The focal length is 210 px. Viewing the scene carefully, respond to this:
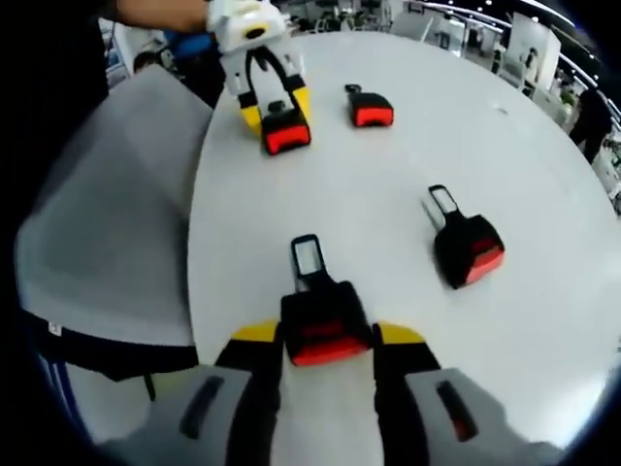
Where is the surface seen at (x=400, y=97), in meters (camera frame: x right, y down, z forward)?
(0.135, -0.234, 0.271)

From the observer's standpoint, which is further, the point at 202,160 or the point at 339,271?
the point at 202,160

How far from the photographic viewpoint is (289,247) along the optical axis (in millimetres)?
162

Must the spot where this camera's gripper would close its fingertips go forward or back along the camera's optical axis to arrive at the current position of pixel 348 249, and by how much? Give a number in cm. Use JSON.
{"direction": "forward", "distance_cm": 3.1}

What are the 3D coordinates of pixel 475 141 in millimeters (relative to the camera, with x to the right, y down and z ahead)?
(224, -136, 209)

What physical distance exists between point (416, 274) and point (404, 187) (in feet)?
0.274

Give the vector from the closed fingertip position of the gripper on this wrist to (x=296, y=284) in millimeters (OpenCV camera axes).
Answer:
(-22, -25, 22)

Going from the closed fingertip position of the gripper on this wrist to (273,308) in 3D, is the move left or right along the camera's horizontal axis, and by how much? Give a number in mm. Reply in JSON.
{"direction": "left", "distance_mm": 39}

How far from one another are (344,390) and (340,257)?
99 mm

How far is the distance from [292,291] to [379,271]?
0.066 meters

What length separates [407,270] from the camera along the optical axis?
14.3cm

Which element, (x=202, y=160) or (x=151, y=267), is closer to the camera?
(x=151, y=267)

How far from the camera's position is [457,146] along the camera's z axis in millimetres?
203

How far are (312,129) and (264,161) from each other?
7.7 centimetres

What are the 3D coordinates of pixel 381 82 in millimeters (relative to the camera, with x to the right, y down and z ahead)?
(123, -307, 312)

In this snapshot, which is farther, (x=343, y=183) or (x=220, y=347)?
(x=343, y=183)

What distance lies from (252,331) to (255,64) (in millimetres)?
822

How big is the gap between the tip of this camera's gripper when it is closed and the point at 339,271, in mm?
44

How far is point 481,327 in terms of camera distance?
111 millimetres

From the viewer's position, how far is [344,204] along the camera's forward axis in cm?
17.6

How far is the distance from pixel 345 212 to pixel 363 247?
35 millimetres

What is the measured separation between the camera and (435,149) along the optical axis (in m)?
0.202

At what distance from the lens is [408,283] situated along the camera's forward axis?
0.138 metres

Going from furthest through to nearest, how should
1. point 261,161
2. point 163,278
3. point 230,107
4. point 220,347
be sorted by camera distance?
point 230,107 → point 261,161 → point 163,278 → point 220,347

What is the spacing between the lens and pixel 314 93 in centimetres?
29.7

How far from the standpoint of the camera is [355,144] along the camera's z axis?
0.214 metres

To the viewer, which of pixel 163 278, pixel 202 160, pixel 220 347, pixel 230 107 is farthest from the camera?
pixel 230 107
